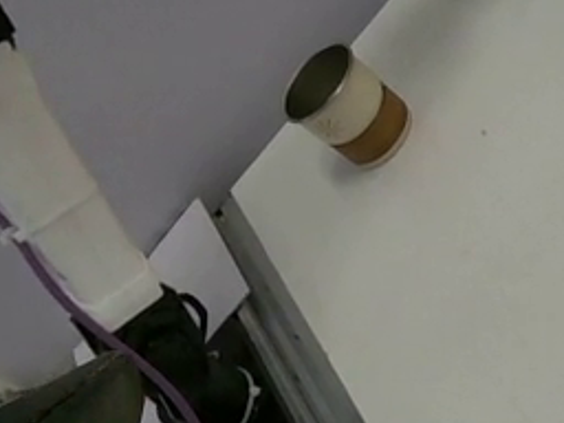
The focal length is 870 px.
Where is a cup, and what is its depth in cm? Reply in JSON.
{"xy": [340, 100], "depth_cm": 68.1}
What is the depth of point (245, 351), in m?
0.74
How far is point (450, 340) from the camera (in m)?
0.59
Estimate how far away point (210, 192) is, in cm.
92.9
